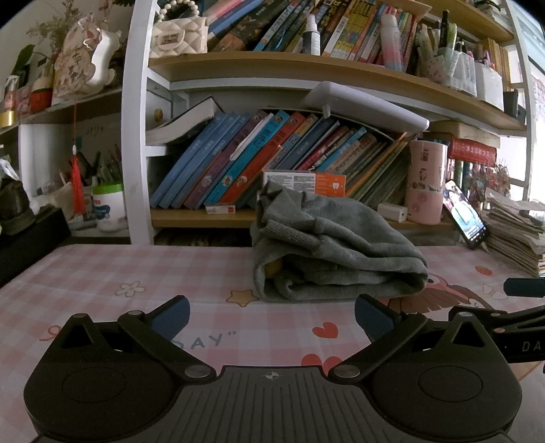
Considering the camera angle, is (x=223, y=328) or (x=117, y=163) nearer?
(x=223, y=328)

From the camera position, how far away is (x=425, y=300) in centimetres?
26.1

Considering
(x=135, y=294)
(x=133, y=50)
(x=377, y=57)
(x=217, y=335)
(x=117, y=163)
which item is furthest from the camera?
(x=117, y=163)

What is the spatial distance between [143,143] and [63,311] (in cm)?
28.8

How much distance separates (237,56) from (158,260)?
0.35 metres

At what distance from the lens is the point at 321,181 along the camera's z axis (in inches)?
16.73

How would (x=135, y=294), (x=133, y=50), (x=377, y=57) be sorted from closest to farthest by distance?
(x=135, y=294), (x=133, y=50), (x=377, y=57)

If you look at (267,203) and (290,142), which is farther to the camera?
(290,142)

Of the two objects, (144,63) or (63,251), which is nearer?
(144,63)

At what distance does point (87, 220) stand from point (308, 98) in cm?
54.4

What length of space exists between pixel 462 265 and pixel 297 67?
0.45 m

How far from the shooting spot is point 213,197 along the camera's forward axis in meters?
0.47

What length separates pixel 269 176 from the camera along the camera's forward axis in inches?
16.22

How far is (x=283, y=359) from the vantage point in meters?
0.19

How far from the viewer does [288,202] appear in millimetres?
271

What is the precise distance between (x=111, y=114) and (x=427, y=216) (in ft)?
2.81

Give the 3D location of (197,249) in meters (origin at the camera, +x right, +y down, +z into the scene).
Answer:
(-0.121, 0.023, 0.393)

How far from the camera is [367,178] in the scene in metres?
0.48

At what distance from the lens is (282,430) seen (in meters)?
0.04

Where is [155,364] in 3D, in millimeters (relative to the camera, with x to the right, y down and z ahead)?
(-33, 36, 59)

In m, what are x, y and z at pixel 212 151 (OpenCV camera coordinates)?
(-0.116, -0.160, 0.455)

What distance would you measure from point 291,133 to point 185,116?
0.20 metres

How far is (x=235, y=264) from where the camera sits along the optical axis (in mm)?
352
